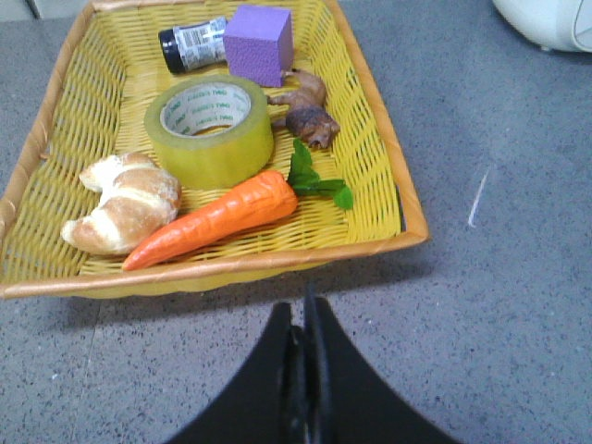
the carrot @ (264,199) lateral offset from the jaws:
Left: 3 centimetres
lateral correction for the tape:
Left
the carrot axial distance ahead of gripper:
24 centimetres
the tape z distance from camera:
47 centimetres
